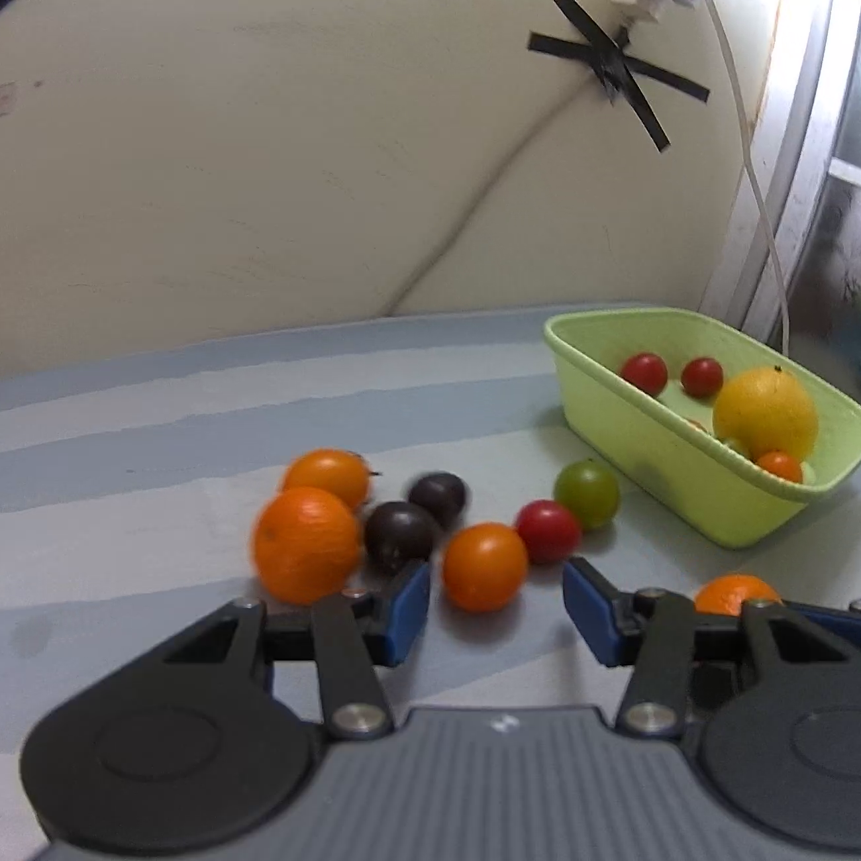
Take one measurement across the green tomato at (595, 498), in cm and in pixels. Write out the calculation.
True size ≈ 2.8 cm
Endpoints: (565, 467), (613, 516)
Apparent size = √((613 - 565)² + (516 - 467)²) = 69 px
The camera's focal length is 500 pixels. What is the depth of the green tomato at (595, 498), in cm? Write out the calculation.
Distance from the camera = focal length · true size / apparent size = 500 · 2.8 / 69 = 20.3 cm
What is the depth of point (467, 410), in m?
0.273
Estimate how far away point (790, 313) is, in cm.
54.4
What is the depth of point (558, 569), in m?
0.186
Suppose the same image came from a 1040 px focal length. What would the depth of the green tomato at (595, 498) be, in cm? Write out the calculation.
Distance from the camera = focal length · true size / apparent size = 1040 · 2.8 / 69 = 42.2 cm
